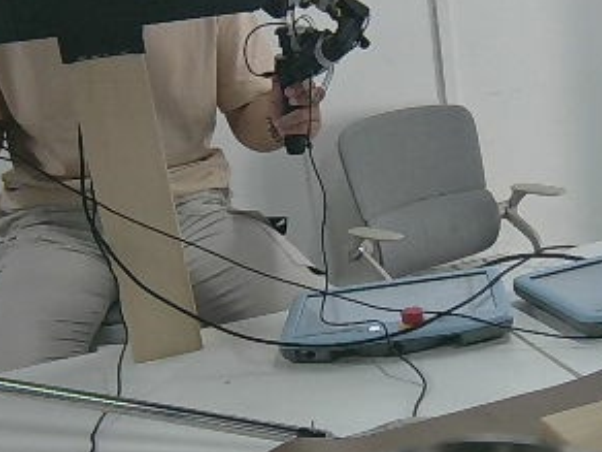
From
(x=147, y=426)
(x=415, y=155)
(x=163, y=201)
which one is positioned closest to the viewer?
(x=147, y=426)

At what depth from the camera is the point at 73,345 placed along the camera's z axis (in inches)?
61.03

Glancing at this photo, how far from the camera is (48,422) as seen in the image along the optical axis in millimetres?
1150

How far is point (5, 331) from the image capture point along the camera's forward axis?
1496 millimetres

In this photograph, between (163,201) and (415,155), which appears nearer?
(163,201)

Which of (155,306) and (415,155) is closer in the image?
(155,306)

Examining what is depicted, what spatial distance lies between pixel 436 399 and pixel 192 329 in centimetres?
40.4

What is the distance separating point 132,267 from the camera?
1.27 m

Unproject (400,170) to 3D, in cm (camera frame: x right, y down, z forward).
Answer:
(26.8, -14.9, 257.4)

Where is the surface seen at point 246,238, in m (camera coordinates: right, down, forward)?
(-0.091, 0.022, 1.636)

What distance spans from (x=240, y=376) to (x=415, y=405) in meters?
0.26

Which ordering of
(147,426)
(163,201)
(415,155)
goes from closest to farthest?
(147,426), (163,201), (415,155)

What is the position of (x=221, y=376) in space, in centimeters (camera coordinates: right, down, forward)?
(-9.9, 18.9, 120.4)

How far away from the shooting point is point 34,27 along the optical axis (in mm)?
1208

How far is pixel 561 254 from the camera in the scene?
142.3 cm

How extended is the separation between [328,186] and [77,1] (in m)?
1.54

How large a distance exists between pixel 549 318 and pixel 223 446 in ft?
1.52

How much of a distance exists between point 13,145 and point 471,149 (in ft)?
4.41

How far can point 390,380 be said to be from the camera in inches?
43.29

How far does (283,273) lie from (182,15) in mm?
505

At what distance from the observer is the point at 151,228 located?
1.27 metres

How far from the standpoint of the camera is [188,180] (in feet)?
5.76
